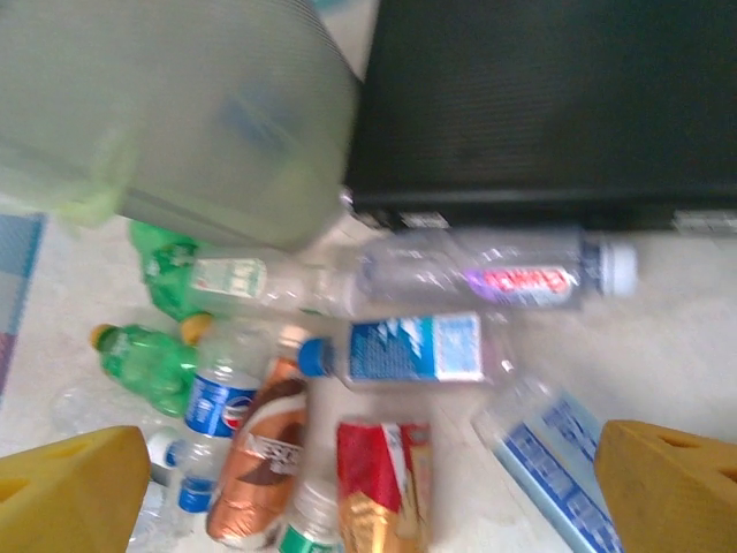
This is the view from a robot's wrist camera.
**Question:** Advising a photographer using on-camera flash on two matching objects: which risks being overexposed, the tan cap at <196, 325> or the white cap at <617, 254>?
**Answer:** The white cap

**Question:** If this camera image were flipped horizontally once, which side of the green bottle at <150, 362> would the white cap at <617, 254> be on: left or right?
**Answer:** Left

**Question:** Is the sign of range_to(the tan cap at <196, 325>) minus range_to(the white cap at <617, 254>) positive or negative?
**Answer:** Positive

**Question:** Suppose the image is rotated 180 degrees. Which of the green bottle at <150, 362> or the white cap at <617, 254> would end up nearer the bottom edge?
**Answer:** The white cap

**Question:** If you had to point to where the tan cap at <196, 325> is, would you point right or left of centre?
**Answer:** Left

